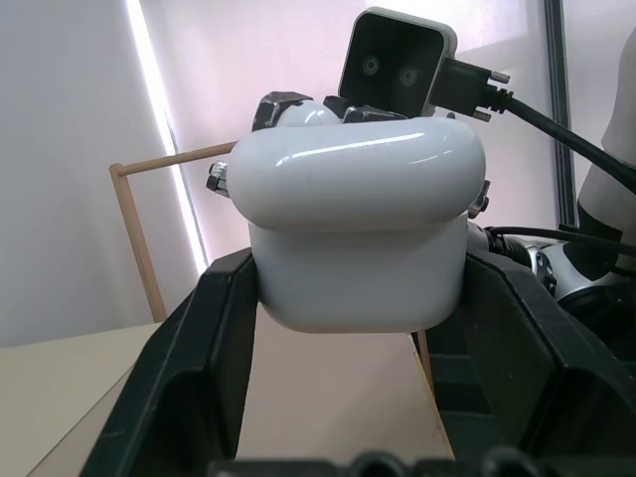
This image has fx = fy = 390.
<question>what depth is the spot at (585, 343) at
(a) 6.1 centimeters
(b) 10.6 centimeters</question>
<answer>a</answer>
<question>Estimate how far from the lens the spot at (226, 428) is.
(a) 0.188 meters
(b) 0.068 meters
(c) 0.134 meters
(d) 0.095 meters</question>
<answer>b</answer>
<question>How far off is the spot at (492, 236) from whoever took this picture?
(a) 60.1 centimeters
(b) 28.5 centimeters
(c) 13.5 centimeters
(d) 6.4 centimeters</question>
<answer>b</answer>
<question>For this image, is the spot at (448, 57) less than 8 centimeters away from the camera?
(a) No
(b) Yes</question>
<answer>a</answer>
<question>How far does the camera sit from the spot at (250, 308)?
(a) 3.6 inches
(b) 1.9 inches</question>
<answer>a</answer>
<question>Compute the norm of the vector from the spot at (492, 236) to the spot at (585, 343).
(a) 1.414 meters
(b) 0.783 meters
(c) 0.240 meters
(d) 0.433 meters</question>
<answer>c</answer>
